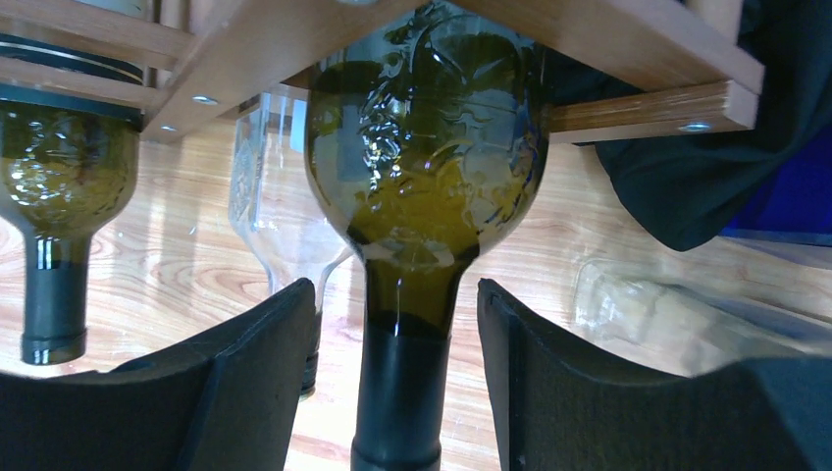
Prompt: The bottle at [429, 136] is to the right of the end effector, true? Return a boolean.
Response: true

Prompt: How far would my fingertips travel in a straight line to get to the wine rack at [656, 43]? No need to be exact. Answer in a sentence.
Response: The gap between the jaw tips and the wine rack is about 10cm.

